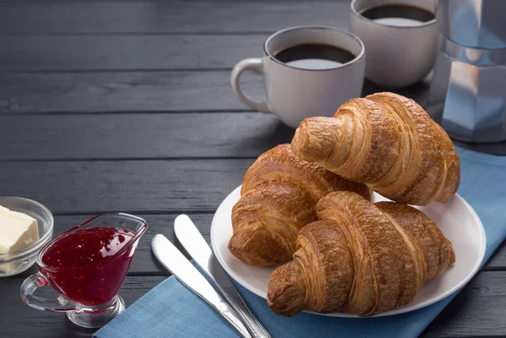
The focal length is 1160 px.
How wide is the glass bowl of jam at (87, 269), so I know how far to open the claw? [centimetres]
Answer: It measures about 9.9 centimetres.
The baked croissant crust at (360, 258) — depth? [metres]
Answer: Estimated at 0.843 metres.
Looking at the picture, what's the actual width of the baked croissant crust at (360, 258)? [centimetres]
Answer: Just about 9.3 centimetres.
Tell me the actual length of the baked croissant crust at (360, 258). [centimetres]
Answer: I make the baked croissant crust at (360, 258) about 13.2 centimetres.
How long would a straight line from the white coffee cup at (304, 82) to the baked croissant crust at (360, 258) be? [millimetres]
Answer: Approximately 276 millimetres.
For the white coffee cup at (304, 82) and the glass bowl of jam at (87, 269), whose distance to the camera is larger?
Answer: My answer is the white coffee cup.
